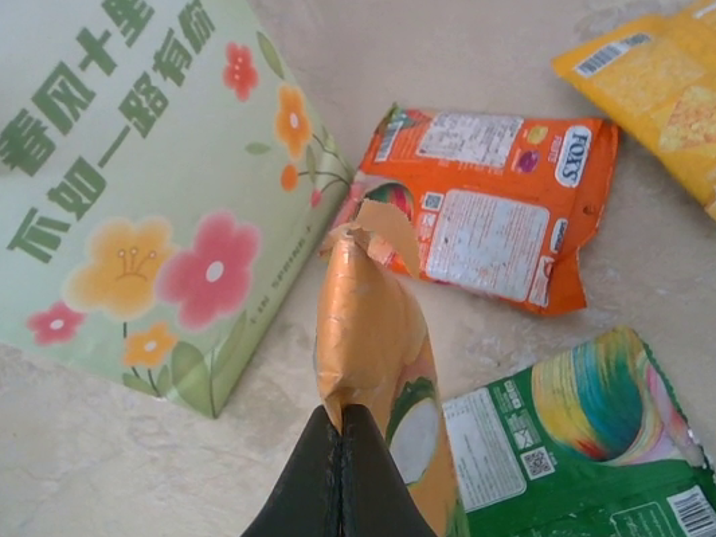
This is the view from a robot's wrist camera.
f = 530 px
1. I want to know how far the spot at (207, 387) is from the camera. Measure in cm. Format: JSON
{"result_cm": 33.0}
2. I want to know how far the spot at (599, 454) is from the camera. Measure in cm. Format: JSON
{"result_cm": 24.7}
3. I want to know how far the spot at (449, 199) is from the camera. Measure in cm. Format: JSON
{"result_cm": 33.2}
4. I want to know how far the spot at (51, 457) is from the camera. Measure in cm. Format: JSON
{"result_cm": 39.3}
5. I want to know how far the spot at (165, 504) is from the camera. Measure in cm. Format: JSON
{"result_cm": 34.3}
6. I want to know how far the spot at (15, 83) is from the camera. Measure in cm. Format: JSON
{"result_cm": 17.0}
